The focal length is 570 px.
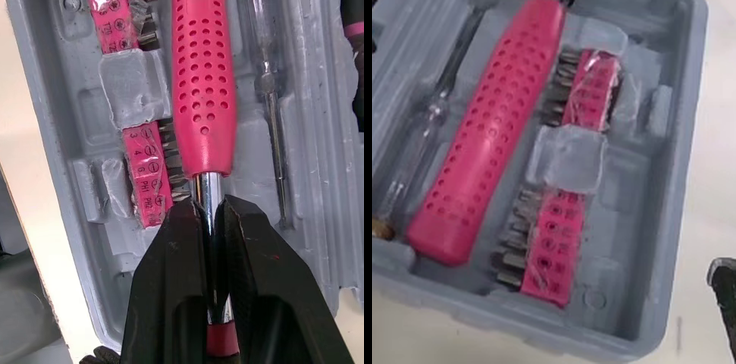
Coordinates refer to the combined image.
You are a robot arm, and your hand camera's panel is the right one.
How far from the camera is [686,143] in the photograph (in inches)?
9.60

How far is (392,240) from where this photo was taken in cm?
19.5

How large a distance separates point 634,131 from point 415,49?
0.099m

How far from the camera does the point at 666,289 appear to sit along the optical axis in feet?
0.662

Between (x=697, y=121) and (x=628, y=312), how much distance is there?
116 mm

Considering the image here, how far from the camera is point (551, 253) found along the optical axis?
199 millimetres

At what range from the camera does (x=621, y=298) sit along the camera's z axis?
0.208m

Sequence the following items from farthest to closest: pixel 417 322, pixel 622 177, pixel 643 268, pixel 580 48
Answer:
pixel 580 48 > pixel 622 177 > pixel 643 268 > pixel 417 322

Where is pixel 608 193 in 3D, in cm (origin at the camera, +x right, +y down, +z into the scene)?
(2.2, 0.5, 23.2)

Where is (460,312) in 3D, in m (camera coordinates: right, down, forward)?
(-0.029, 0.042, 0.178)

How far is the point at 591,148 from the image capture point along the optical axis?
0.234 m

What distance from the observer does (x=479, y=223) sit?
0.652ft

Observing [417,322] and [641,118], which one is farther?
[641,118]

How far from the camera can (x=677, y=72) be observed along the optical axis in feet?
0.905

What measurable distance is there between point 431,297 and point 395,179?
0.176 ft

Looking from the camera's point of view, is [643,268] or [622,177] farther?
[622,177]
